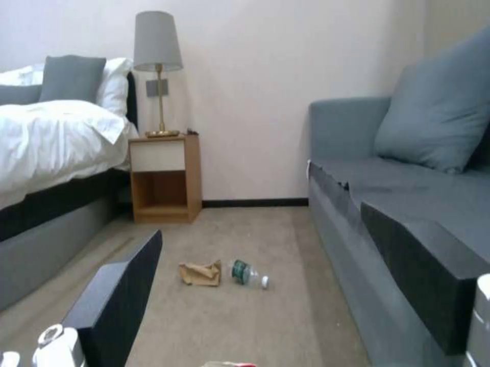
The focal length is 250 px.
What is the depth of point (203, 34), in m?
1.780
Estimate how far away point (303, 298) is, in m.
0.890
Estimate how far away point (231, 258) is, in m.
1.178
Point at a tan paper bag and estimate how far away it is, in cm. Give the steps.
Position in the image: (194, 274)
Opposite edges: (179, 273), (220, 273)
Span in pixels = 220 − 179 = 41 px
Actual span ≈ 16.9 cm
Distance from the camera = focal length × actual span ÷ span in pixels = 250 × 16.9 ÷ 41 = 103.0 cm
